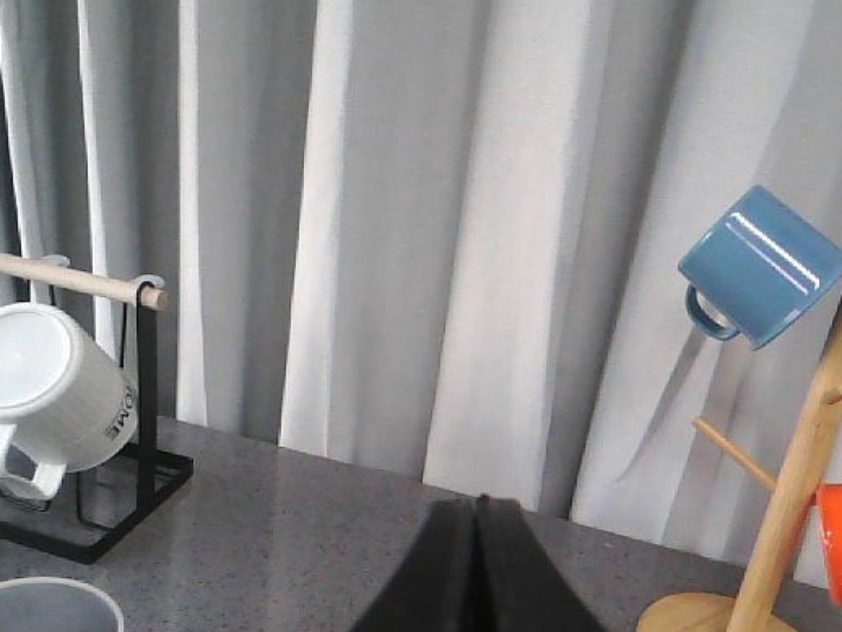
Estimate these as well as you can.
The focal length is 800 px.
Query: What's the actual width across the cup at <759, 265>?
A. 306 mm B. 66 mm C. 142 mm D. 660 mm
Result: B. 66 mm
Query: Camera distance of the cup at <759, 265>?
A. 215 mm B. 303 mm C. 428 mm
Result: C. 428 mm
